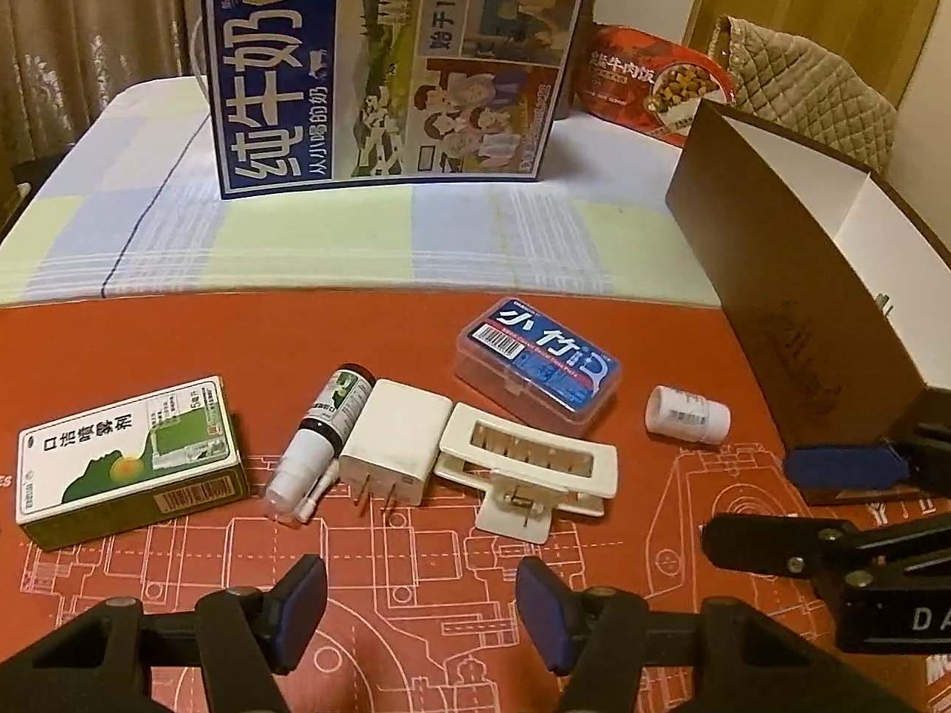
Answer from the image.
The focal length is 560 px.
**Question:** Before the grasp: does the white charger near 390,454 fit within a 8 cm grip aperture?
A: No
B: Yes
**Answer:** B

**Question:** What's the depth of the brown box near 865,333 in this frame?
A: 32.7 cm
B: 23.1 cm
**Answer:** B

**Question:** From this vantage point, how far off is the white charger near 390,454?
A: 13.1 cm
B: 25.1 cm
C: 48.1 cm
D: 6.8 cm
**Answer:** B

